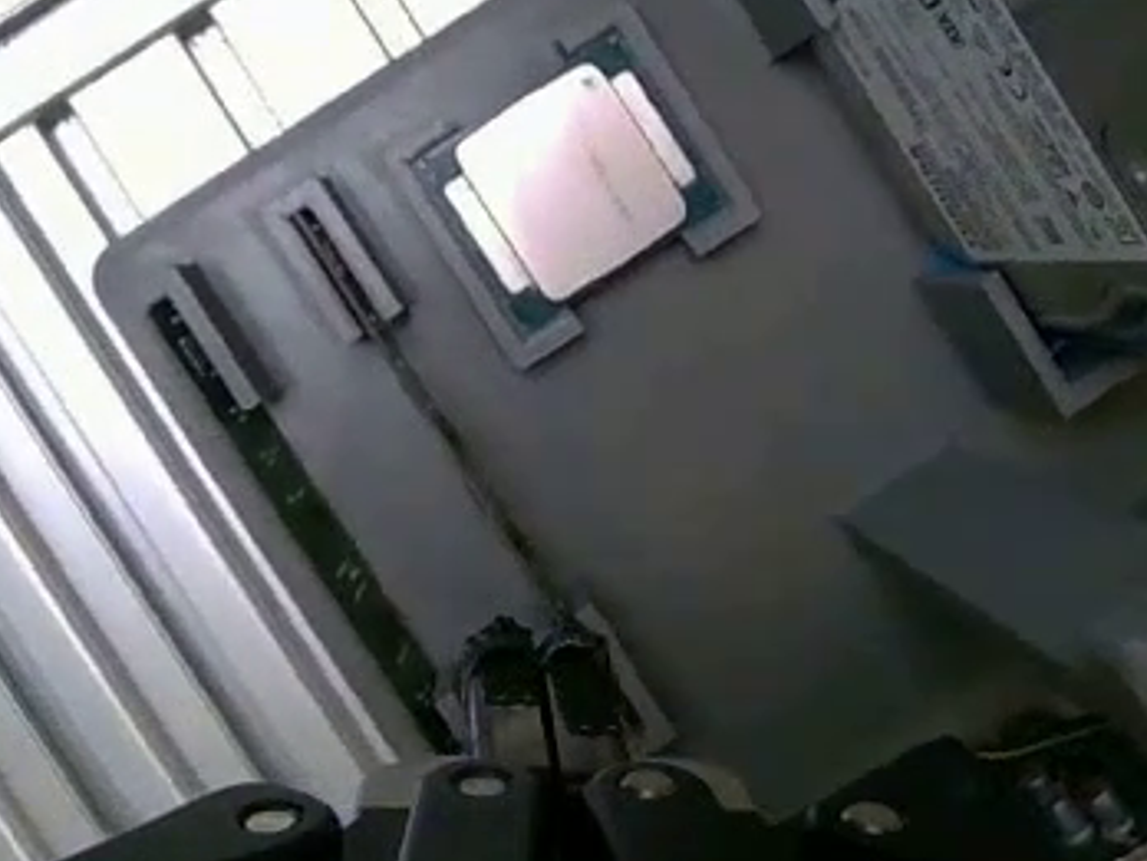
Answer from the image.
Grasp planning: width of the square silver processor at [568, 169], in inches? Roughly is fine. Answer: 2 inches
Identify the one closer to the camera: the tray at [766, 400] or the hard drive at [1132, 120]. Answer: the hard drive
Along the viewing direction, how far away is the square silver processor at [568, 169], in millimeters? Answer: 284 millimeters
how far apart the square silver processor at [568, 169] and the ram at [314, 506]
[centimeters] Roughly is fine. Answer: 9 centimeters
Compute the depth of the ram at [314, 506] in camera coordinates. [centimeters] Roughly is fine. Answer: 29 centimeters
